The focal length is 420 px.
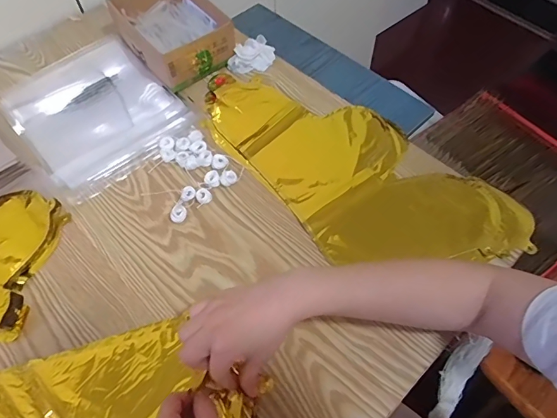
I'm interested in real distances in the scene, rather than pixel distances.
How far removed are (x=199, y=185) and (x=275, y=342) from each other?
0.246 metres

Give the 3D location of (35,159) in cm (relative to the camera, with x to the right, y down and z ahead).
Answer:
(-34.1, -7.0, 58.9)

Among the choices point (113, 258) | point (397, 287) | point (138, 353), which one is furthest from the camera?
point (113, 258)

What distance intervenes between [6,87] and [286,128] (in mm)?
460

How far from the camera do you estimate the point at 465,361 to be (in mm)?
756

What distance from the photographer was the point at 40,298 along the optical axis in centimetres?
47.9

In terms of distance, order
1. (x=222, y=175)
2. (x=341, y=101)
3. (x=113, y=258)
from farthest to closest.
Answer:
1. (x=341, y=101)
2. (x=222, y=175)
3. (x=113, y=258)

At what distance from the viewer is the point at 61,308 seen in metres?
0.472

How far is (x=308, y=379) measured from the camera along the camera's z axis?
42.6 cm

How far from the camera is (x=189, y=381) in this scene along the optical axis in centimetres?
41.5

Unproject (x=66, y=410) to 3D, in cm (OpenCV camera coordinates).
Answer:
(-20.9, 19.8, 41.3)

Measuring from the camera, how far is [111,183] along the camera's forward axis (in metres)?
0.566

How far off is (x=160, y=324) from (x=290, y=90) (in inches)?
15.83

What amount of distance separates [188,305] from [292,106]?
332 mm

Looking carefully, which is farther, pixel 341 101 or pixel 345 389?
pixel 341 101

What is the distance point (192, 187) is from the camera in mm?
550

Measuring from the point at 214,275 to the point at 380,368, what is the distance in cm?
20.7

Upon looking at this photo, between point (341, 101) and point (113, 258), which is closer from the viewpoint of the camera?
point (113, 258)

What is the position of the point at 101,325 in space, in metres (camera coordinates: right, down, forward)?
(-0.194, 0.127, 0.461)

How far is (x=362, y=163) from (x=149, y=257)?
0.307m

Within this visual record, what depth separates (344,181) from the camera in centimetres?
56.4

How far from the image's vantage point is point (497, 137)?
1008mm

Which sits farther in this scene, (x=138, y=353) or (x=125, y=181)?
(x=125, y=181)
